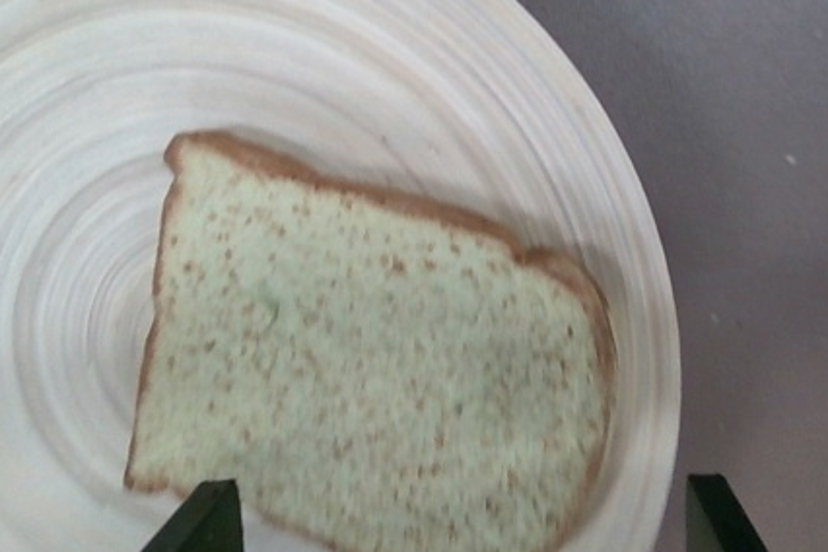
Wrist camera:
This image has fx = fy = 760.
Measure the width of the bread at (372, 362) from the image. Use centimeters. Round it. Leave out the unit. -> 13
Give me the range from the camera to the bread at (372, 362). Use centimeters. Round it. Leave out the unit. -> 20
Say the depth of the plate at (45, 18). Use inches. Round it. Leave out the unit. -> 8
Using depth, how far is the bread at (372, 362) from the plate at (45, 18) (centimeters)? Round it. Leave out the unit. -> 13
